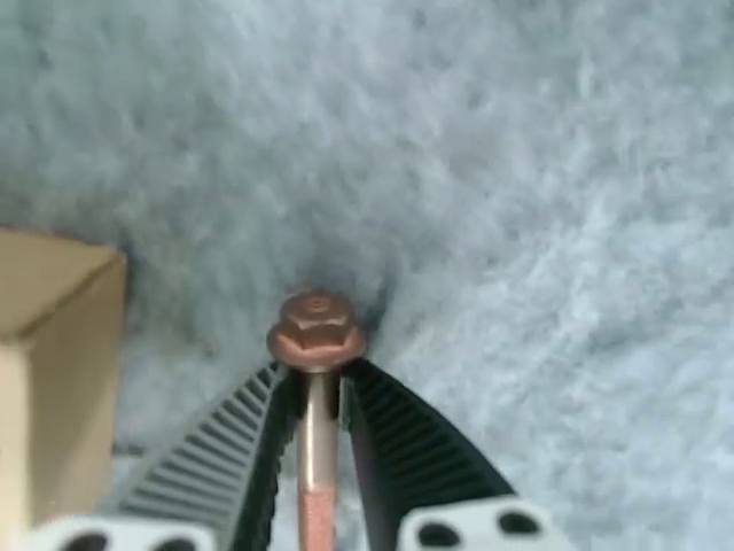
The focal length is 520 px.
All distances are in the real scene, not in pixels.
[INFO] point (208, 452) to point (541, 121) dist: 3.6 in.
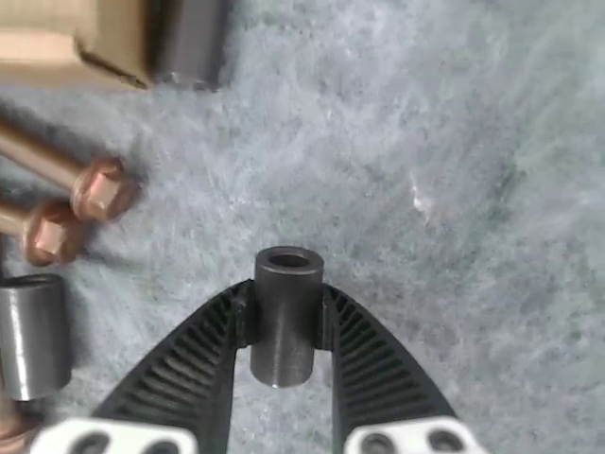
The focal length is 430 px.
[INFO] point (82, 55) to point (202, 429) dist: 3.1 in.
